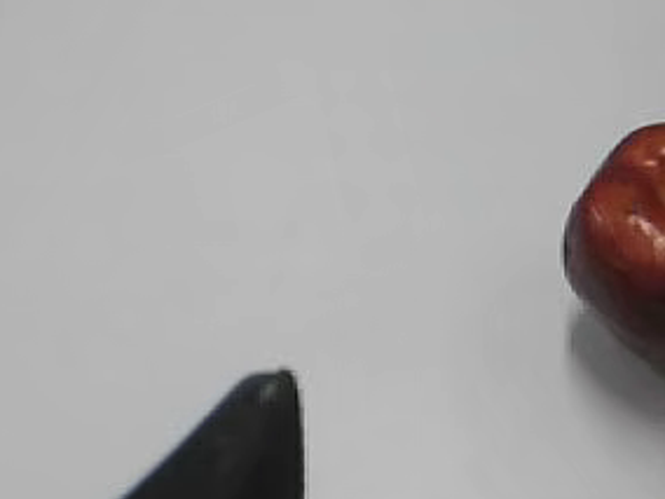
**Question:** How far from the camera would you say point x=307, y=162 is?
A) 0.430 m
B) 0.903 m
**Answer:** A)

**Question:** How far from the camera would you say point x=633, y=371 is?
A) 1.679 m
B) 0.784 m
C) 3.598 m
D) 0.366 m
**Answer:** D)

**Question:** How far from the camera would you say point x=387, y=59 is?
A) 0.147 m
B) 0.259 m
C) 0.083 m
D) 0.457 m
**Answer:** D)

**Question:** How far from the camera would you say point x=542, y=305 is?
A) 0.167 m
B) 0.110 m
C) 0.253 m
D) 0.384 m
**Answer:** D)

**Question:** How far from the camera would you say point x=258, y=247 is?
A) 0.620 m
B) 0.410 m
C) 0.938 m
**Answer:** B)

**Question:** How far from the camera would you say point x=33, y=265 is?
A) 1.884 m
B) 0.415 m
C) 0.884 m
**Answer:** B)

